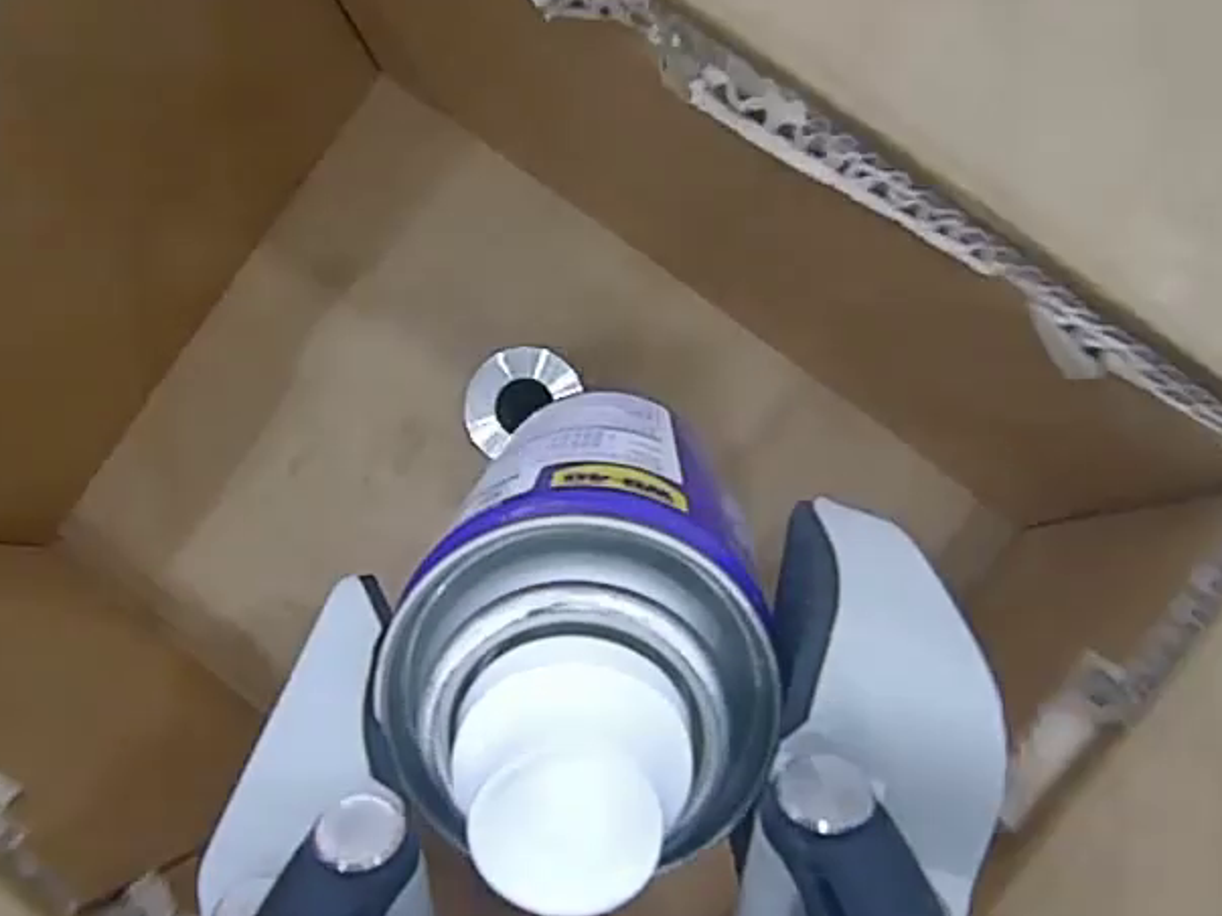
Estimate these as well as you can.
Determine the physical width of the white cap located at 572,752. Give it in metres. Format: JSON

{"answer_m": 0.022}

